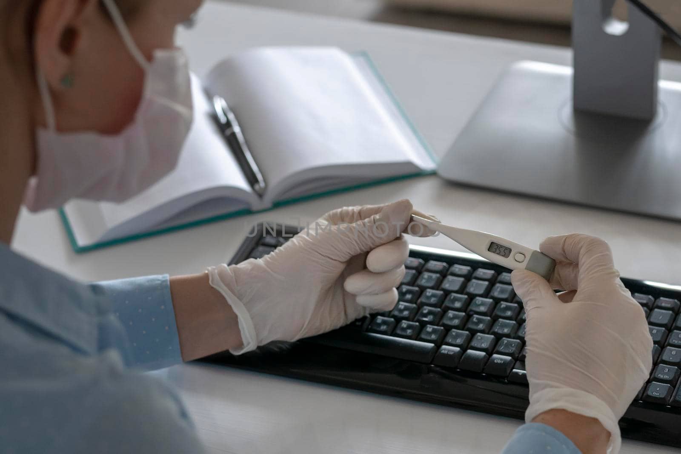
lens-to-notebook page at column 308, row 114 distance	91.7 cm
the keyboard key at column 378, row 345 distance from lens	72.4 cm
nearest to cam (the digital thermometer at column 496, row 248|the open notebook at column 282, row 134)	The digital thermometer
